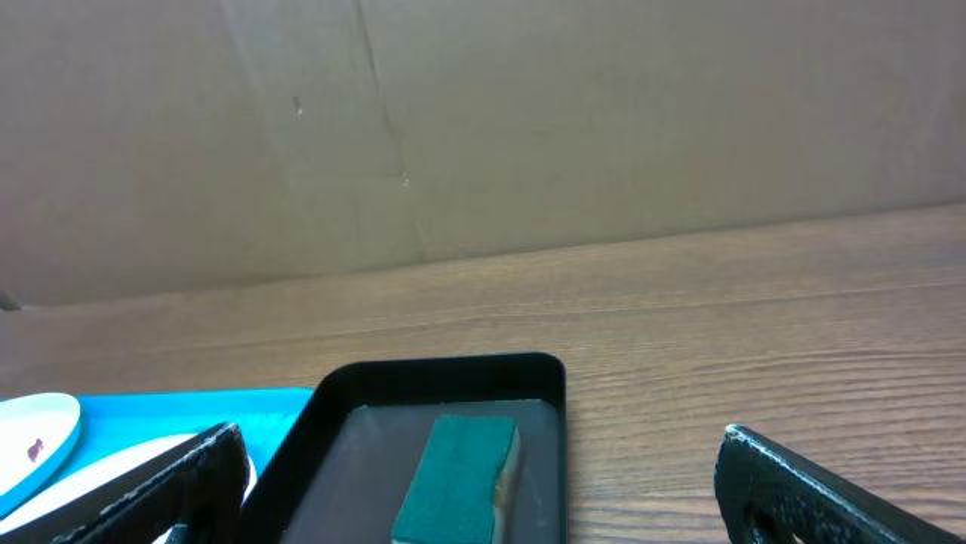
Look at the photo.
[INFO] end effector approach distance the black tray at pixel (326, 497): 15.8 centimeters.
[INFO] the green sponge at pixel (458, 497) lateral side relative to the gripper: Left.
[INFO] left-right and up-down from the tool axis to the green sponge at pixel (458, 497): Left: 1.2 centimeters; down: 15.7 centimeters.
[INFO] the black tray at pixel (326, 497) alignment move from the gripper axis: Left: 10.1 centimeters; down: 19.9 centimeters.
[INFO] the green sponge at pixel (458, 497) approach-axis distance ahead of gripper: 12.3 centimeters.
